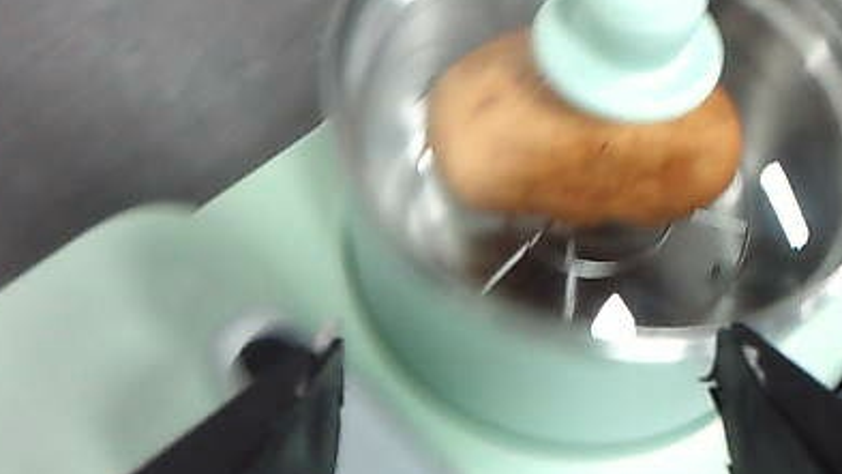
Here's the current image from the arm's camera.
**Along the approach direction, how far must the gripper still advance to reach the potato at x=560, y=149, in millimetres? Roughly is fine.**
about 145 millimetres

**How far is the lid at x=774, y=69 in front of your fingers, counting only the gripper's forward direction, in millimetres? Roughly is fine.**
about 188 millimetres

**For alignment with the lid at x=774, y=69, would you move the gripper left or right?**
right

